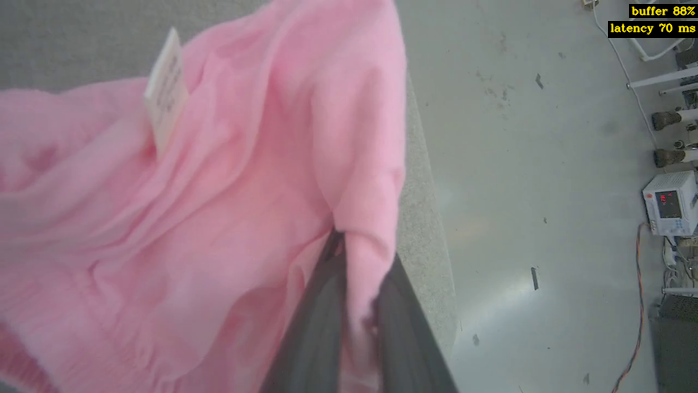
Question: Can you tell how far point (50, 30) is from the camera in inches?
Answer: 4.3 inches

